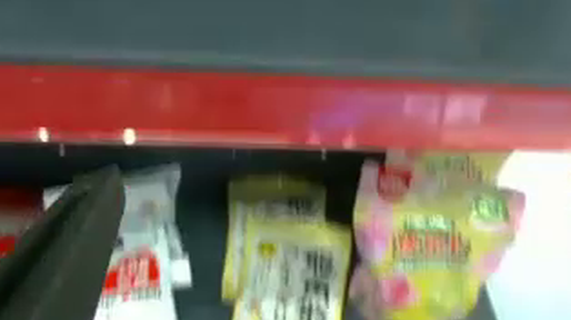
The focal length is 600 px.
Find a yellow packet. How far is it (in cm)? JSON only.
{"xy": [288, 310], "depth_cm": 69.9}
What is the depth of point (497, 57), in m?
0.36
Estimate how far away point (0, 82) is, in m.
0.31
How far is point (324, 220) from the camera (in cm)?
79.4
